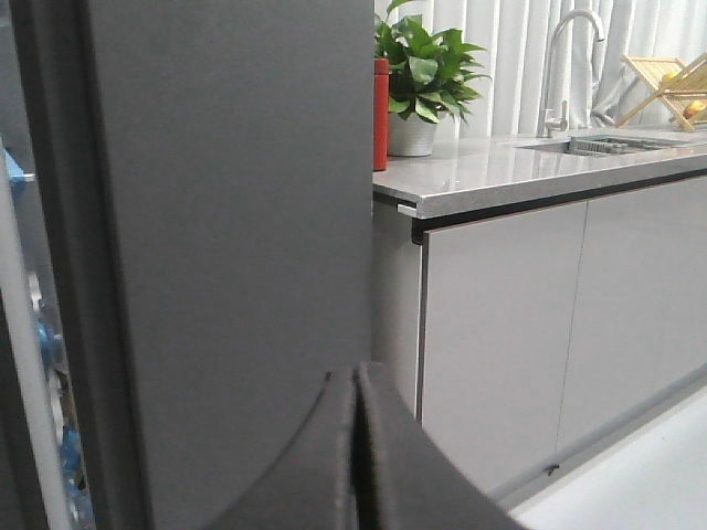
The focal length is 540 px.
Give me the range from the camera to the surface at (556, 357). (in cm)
134.7 cm
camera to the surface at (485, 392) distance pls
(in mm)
1208 mm
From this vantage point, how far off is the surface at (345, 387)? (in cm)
10.2 cm
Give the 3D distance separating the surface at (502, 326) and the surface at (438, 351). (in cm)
19.1 cm
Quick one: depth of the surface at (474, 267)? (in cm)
108.6 cm
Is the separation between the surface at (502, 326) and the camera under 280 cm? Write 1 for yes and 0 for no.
1
